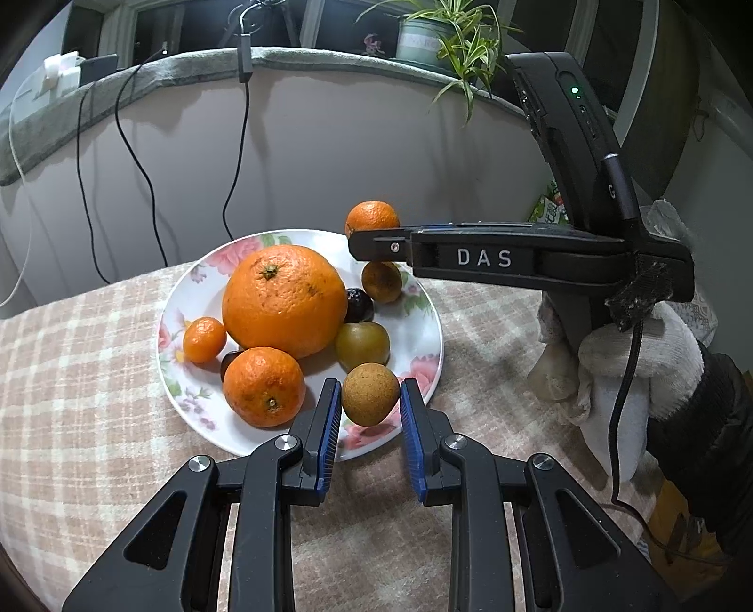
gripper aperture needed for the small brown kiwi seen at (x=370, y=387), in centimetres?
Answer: 2.5 cm.
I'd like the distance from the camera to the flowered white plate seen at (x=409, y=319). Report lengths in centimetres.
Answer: 19.3 cm.
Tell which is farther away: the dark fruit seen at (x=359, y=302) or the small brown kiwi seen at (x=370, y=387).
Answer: The dark fruit.
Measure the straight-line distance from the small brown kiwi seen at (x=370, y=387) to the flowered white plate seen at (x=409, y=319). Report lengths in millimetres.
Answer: 90 mm.
